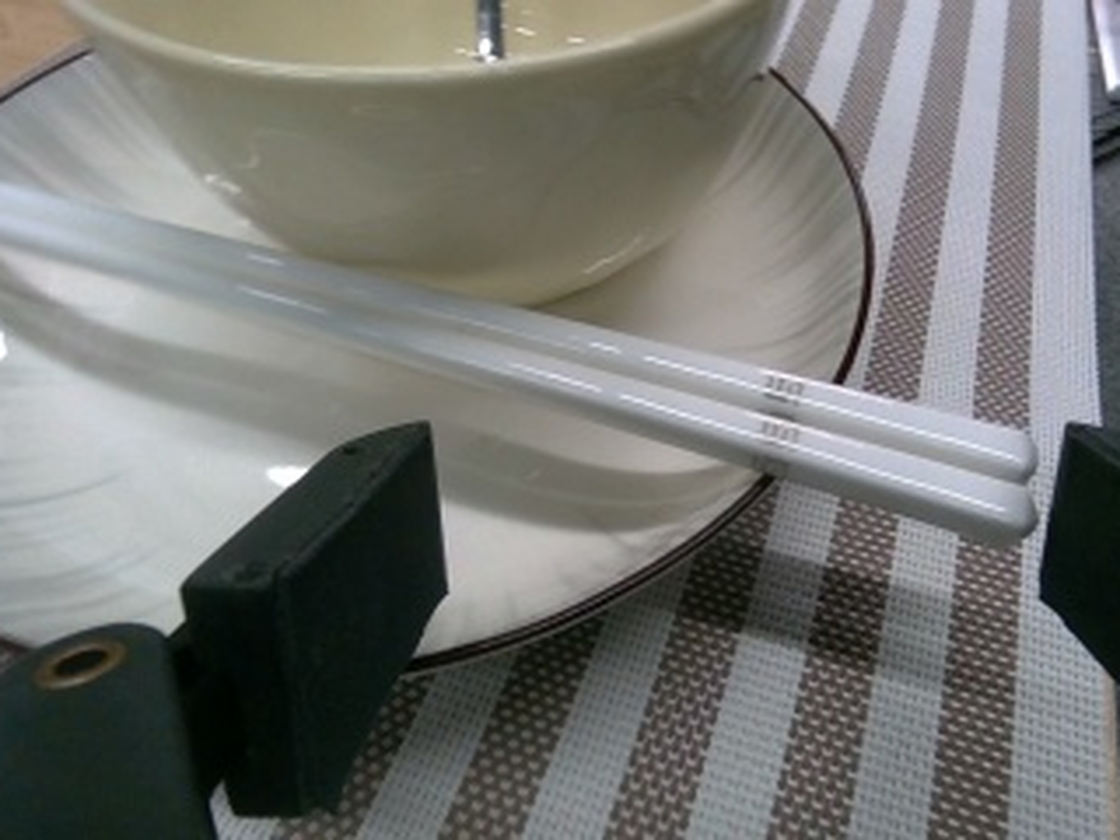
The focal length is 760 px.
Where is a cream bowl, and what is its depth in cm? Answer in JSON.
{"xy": [467, 173], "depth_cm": 10.3}
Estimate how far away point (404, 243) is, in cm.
11.6
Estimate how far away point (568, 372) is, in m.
0.115
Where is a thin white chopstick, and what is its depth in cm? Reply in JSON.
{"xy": [246, 278], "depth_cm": 12.5}
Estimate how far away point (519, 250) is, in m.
0.121
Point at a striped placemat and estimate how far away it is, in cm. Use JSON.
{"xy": [838, 687], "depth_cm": 12.3}
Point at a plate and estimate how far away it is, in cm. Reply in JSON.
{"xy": [138, 411], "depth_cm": 14.2}
